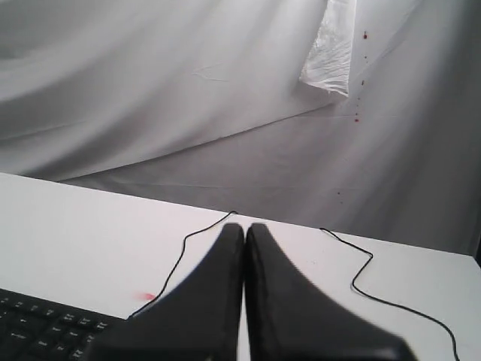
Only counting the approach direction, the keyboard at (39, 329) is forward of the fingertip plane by 7.7 in.
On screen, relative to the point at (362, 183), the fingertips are lower.
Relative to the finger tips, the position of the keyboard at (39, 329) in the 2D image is lower.
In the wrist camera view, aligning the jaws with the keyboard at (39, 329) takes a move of 7.9 in left and 8.4 in down.
